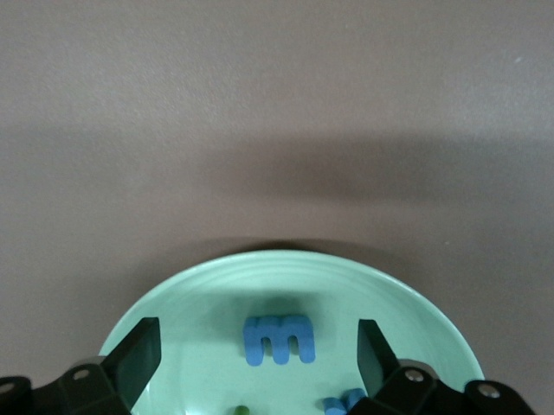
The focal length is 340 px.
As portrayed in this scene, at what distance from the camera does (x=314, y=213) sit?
0.167 metres

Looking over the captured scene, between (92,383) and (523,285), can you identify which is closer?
(92,383)

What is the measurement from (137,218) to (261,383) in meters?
0.114

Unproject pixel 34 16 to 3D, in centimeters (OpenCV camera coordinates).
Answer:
(-11.1, -8.8, 15.1)

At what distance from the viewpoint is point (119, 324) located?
0.155 metres

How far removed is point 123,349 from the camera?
12.1cm

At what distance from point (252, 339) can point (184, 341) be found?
40mm

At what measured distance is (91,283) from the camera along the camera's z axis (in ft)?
0.593

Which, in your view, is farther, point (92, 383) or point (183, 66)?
point (183, 66)

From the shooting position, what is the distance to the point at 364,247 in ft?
0.560

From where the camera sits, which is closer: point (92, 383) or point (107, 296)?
point (92, 383)

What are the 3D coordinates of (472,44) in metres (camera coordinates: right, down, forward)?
(0.085, -0.074, 0.147)

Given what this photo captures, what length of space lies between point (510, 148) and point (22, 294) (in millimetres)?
263

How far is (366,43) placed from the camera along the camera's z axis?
0.488ft

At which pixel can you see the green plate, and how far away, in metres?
(208,284), 0.171 metres

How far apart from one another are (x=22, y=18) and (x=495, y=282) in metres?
0.261

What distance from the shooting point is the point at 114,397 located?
0.087 metres

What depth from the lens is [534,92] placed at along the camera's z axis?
0.151 metres
